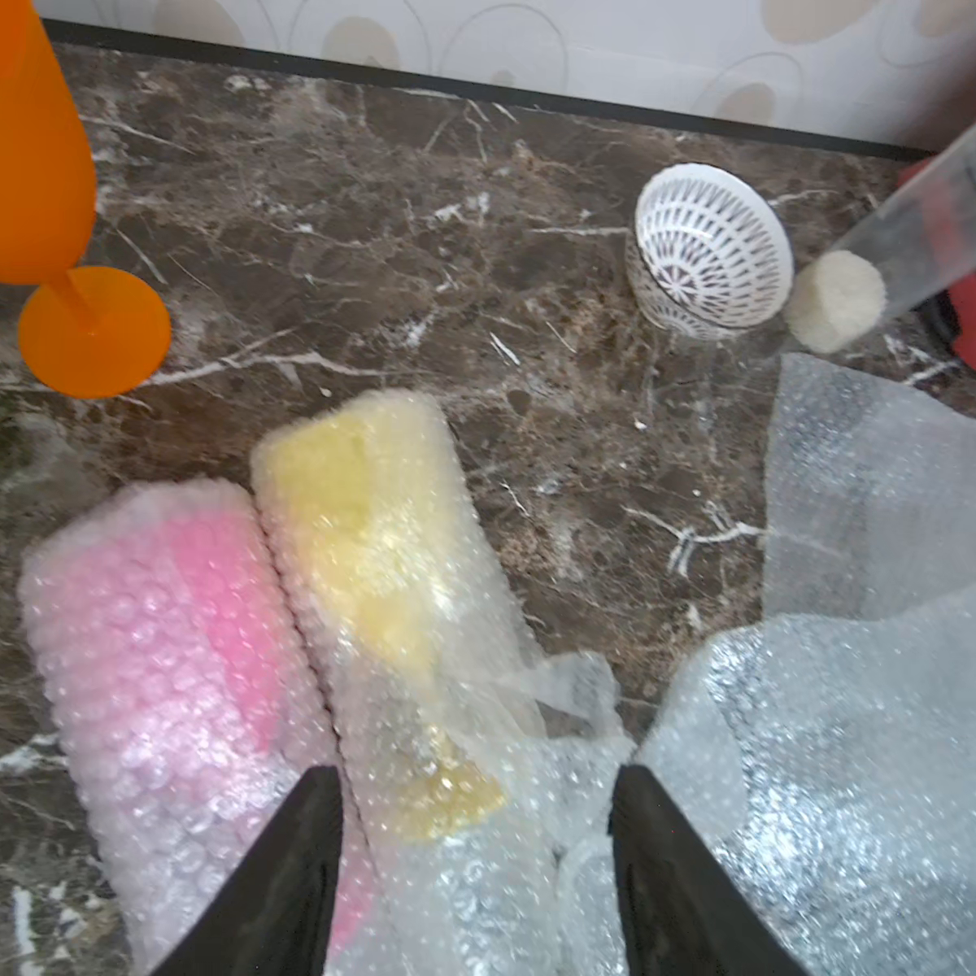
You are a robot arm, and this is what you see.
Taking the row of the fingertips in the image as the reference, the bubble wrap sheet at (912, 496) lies above it.
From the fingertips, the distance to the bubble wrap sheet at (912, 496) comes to 437 millimeters.
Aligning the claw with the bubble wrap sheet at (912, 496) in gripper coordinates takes 317 millimeters right and 96 millimeters down.
